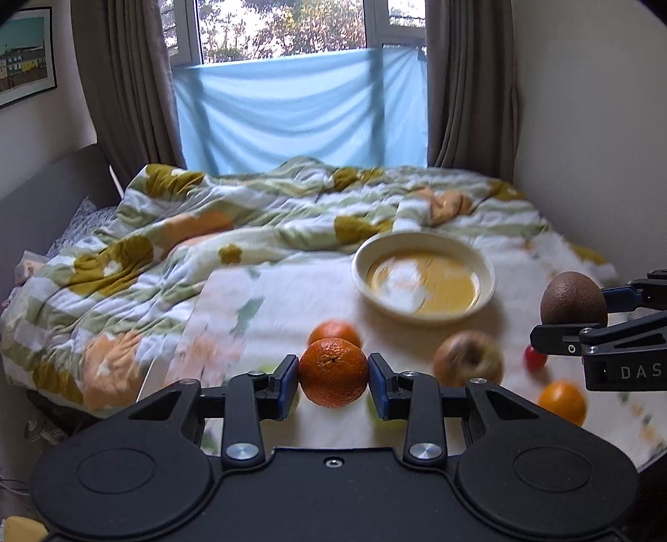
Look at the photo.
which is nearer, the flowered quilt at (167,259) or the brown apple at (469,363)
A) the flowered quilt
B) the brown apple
B)
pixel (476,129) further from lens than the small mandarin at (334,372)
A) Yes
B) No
A)
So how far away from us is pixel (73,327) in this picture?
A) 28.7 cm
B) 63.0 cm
B)
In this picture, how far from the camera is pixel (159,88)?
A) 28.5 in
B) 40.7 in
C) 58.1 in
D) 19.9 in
B)
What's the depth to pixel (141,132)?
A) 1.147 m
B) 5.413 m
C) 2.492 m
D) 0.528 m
A)
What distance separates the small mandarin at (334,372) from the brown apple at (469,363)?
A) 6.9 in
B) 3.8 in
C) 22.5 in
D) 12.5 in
A)
